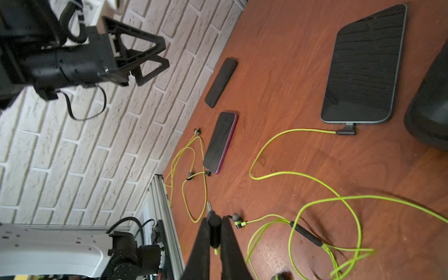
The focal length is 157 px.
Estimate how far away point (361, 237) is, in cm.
16.2
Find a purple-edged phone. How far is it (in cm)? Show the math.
Location: (221, 143)
Edge pixels: (209, 171), (230, 112)
Apparent size = sqrt((230 - 209)^2 + (171 - 112)^2) = 63 px
True size ≈ 14.6 cm
Distance = focal length * true size / apparent size = 157 * 14.6 / 63 = 36.4 cm
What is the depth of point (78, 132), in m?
0.506
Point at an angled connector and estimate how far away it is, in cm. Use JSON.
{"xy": [346, 131], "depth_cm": 19.5}
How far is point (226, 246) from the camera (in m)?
0.070
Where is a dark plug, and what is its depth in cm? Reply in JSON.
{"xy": [211, 214], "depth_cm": 8.8}
